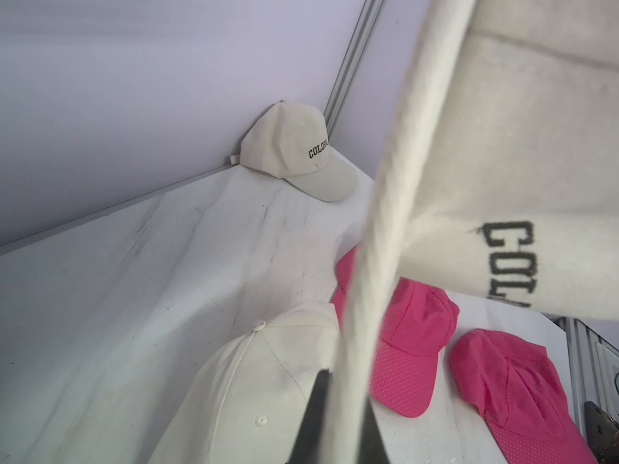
1. With x increasing to the right across the image, is the x-coordinate of the pink cap at (504, 370) greater than that of the soft cream fabric baseball cap at (287, 150)?
yes
2. If this photo were mirrored horizontally, which would appear on the left, the pink cap at (504, 370) or the soft cream fabric baseball cap at (287, 150)?
the pink cap
